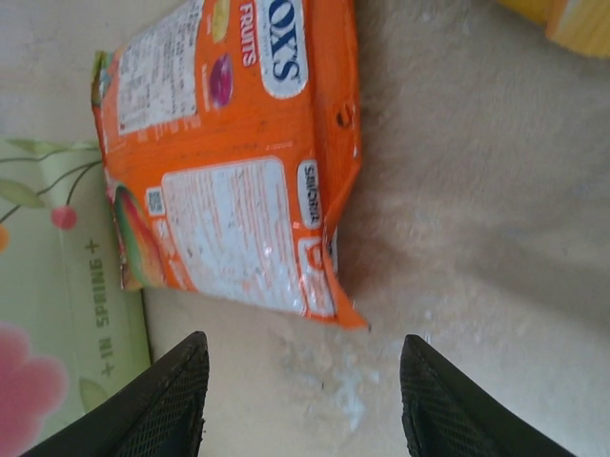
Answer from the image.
### Which one is more in the foreground, the surface at x=33, y=310 or the surface at x=492, y=321?
the surface at x=492, y=321

### Does the camera see the surface at x=449, y=438 from a shorter distance than the surface at x=416, y=100?
yes

### Estimate the distance between the camera and the surface at x=454, y=309.
roughly 117 millimetres

### I'm wondering how far the surface at x=416, y=100 is from the surface at x=404, y=318.
roughly 72 millimetres

